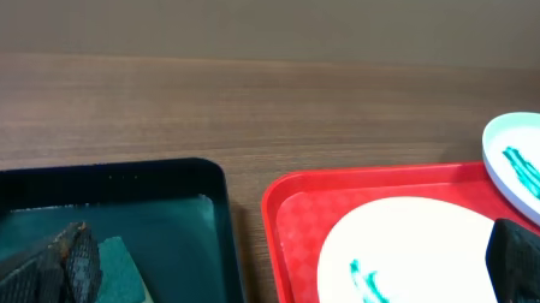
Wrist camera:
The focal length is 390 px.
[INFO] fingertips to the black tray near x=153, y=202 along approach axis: 18.7 centimeters.
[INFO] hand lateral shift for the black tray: Left by 11.8 centimeters.
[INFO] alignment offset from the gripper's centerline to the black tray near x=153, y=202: Left by 11.8 centimeters, then down by 14.7 centimeters.
